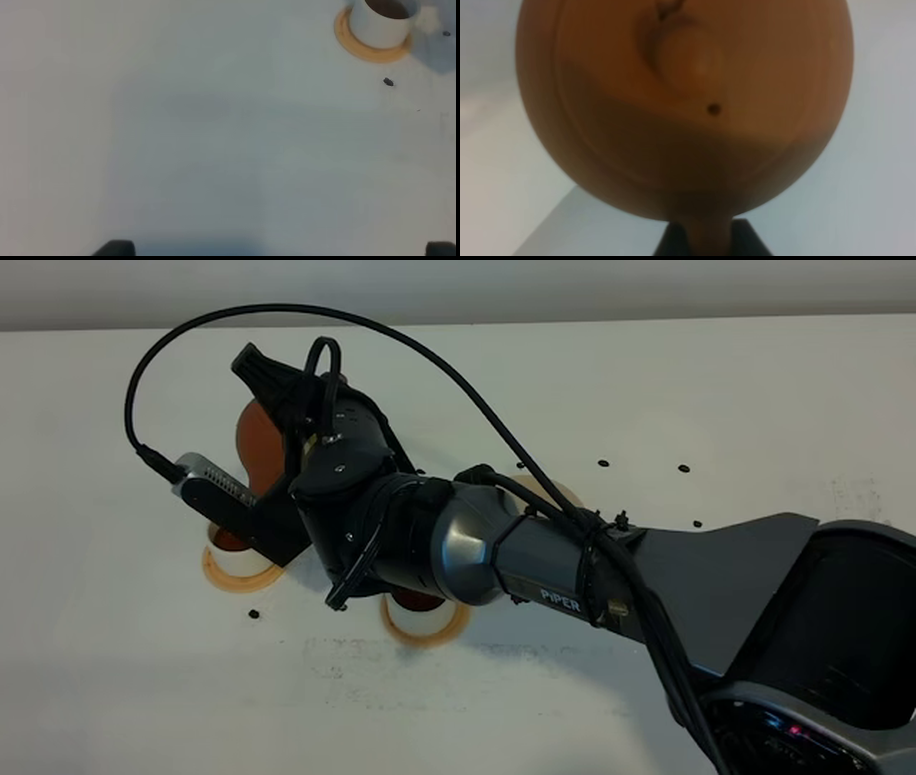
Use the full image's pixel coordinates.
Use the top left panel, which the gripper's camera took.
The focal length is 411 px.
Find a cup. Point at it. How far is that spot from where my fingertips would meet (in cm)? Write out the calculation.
Where the fingertips would meet: pixel (286, 252), depth ≈ 11.7 cm
Cup: pixel (384, 14), depth ≈ 38.9 cm
Ahead = object depth - fingertip depth = 38.9 - 11.7 = 27.2 cm
Right of the fingertips ≈ 10.6 cm
Down from the fingertips ≈ -13.3 cm
Straight-line distance = sqrt(ahead^2 + right^2 + down^2) = sqrt(27.2^2 + 10.6^2 + (-13.3)^2) = 32.1 cm
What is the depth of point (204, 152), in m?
0.316
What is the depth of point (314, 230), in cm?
29.1
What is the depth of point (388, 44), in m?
0.383
